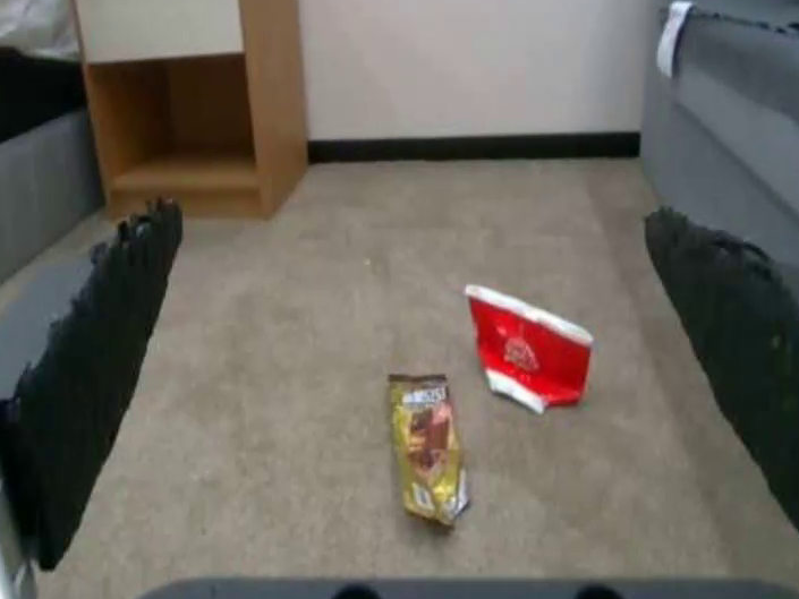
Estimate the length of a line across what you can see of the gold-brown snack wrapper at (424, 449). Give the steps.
Actual size ≈ 7.4 cm
Opposite edges: (396, 453), (460, 444)
Apparent size = √((460 - 396)² + (453 - 444)²) = 65 px
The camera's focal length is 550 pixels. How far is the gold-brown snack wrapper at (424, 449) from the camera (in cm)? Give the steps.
Depth = focal length · actual size / apparent size = 550 · 7.4 / 65 = 62.6 cm
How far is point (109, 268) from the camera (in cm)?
9.6
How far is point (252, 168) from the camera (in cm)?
129.2
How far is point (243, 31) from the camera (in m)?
1.112
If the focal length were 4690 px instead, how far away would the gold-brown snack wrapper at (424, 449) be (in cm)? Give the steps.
Depth = focal length · actual size / apparent size = 4690 · 7.4 / 65 = 533.9 cm
